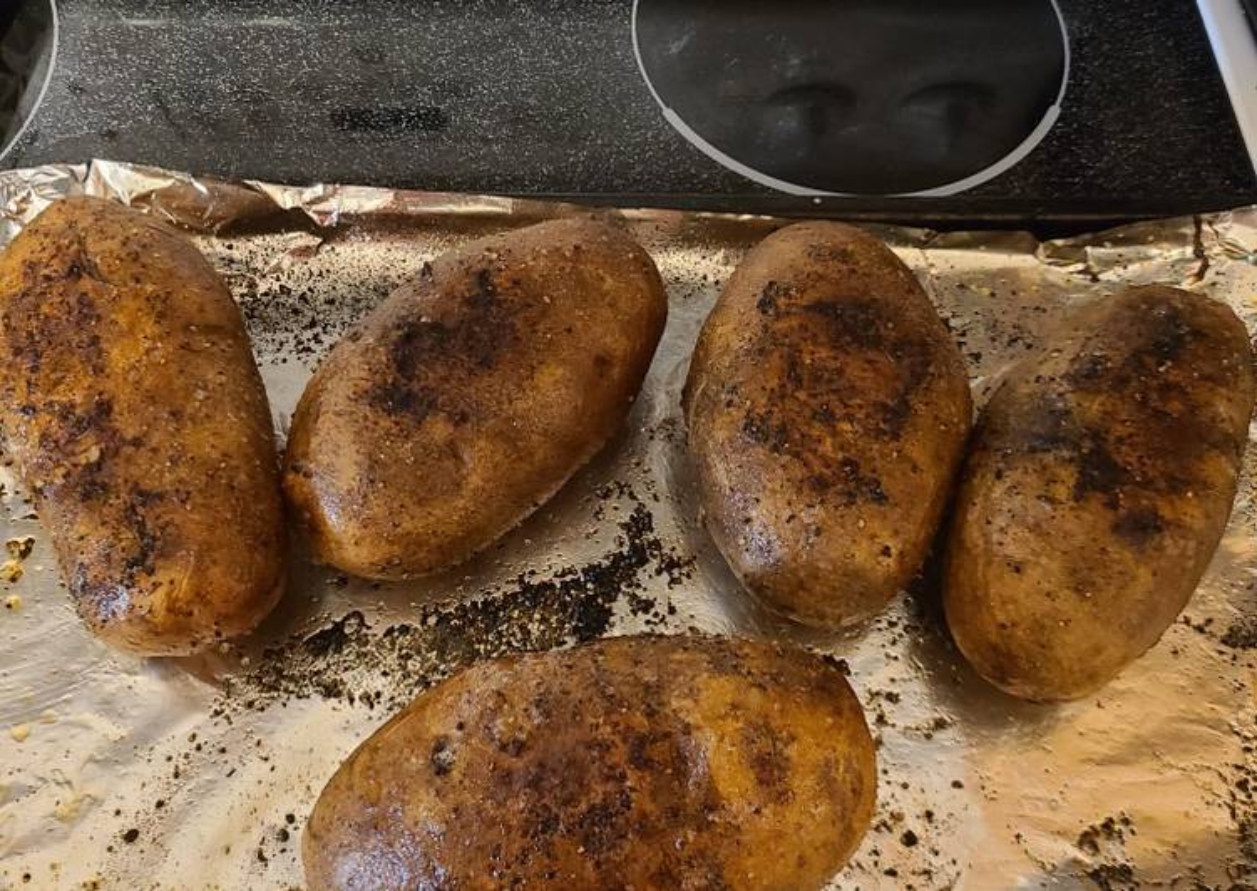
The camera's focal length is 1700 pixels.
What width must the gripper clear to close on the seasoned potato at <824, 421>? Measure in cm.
Roughly 8.0 centimeters.
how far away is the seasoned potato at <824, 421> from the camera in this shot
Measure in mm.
Roughly 480 millimeters.
